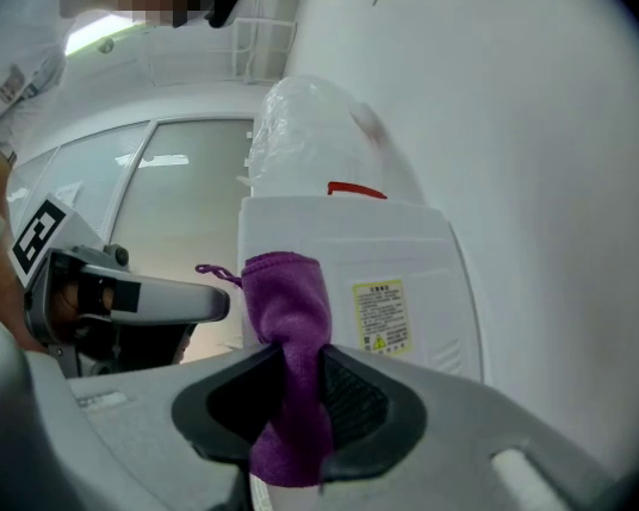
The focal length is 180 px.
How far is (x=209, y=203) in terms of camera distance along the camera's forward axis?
3.168 ft

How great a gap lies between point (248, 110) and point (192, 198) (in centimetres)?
110.0

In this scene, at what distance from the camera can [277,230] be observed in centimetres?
15.0

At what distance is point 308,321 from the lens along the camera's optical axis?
10.3 cm

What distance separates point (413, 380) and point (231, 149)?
1.57m

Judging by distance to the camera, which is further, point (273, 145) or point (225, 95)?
point (225, 95)

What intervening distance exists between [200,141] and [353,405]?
5.661 ft

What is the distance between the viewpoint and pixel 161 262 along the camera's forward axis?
2.501 ft

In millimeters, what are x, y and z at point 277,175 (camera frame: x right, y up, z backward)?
(-64, 125, -260)

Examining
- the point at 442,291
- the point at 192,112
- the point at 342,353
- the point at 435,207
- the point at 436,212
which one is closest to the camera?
the point at 342,353

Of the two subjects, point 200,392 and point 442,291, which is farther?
point 442,291

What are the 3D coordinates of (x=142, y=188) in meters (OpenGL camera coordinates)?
(-1.187, 0.459, -0.840)

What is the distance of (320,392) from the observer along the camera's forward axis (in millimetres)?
92

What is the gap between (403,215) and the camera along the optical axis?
210 millimetres

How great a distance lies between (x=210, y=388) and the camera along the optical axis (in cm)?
4.6

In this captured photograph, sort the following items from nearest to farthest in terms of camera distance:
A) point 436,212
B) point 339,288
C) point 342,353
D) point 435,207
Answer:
point 342,353, point 339,288, point 436,212, point 435,207

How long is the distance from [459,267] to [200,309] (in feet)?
0.96

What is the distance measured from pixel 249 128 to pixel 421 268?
1.73m

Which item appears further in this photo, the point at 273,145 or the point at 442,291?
the point at 273,145

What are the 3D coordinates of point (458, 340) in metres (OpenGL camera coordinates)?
(0.168, -0.100, -0.177)

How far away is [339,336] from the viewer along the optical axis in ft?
0.45

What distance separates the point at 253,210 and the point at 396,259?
0.15 metres

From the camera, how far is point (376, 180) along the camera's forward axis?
0.986ft
